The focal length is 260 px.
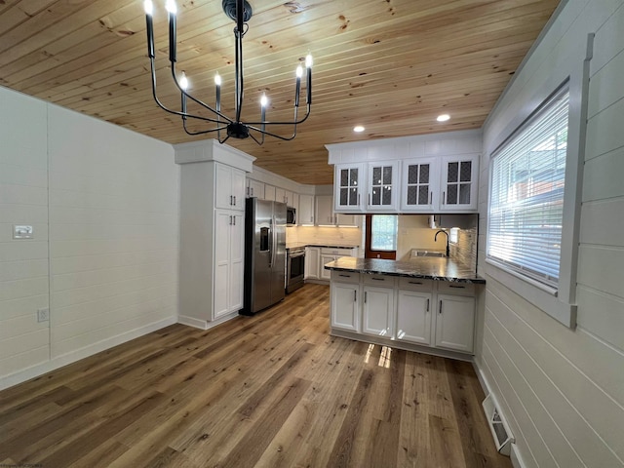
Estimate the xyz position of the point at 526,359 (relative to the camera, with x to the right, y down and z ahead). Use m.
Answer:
(1.22, 0.71, 1.46)

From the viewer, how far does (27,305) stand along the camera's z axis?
221cm

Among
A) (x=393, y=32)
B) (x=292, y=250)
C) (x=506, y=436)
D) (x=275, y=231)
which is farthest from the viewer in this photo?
(x=292, y=250)

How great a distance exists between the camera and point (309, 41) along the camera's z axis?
1.45 meters

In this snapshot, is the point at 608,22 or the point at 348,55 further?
the point at 348,55

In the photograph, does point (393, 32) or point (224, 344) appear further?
point (224, 344)

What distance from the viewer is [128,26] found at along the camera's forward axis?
4.59 ft

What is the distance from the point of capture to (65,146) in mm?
2432

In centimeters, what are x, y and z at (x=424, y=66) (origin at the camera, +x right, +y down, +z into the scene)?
(72, -107, 165)

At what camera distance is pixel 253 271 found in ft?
12.7

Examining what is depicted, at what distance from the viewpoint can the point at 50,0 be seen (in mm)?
1254

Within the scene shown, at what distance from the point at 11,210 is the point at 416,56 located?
3253 mm

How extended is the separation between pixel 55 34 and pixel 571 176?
2728 mm

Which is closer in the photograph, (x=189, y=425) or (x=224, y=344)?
(x=189, y=425)

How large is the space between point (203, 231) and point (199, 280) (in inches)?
25.6

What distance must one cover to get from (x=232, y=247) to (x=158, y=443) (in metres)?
2.36

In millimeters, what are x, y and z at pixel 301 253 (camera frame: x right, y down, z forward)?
(-222, 434, 5598)

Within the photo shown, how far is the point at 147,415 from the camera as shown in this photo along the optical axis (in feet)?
6.02

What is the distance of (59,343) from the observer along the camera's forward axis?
2414 mm

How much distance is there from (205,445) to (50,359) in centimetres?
188

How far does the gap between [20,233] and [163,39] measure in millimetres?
2046

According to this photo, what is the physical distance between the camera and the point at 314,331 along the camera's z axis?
11.1 feet

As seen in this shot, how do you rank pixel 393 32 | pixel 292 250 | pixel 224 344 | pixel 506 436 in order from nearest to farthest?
pixel 393 32 < pixel 506 436 < pixel 224 344 < pixel 292 250
